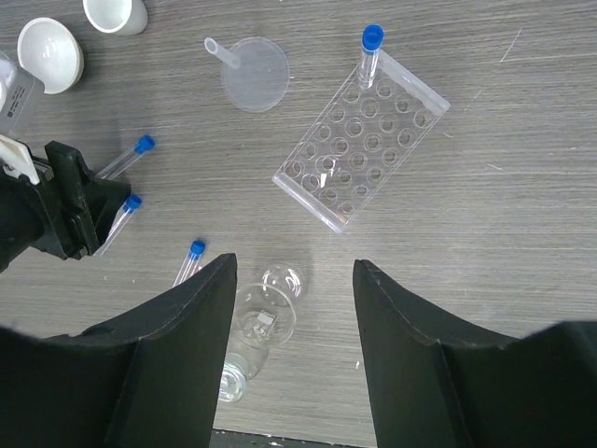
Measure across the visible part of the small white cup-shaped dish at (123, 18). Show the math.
Actual span ≈ 4.8 cm
Edges: (87, 17), (147, 17)
Span in the image = 147 - 87 = 60 px
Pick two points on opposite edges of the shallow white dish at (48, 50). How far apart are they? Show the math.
Actual span ≈ 6.6 cm
Edges: (25, 25), (75, 82)
Span in the image = √((75 - 25)² + (82 - 25)²) = 76 px
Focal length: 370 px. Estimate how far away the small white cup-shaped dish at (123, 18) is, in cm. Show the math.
Depth = focal length · actual span / span in the image = 370 · 4.8 / 60 = 29.6 cm
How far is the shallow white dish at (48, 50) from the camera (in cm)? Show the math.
Depth = focal length · actual span / span in the image = 370 · 6.6 / 76 = 32.1 cm
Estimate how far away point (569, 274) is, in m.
0.312
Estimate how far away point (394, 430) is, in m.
0.088
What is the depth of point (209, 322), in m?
0.107
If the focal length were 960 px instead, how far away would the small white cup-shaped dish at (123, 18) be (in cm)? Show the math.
Depth = focal length · actual span / span in the image = 960 · 4.8 / 60 = 76.8 cm
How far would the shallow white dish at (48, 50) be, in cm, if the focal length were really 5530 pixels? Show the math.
Depth = focal length · actual span / span in the image = 5530 · 6.6 / 76 = 480.2 cm
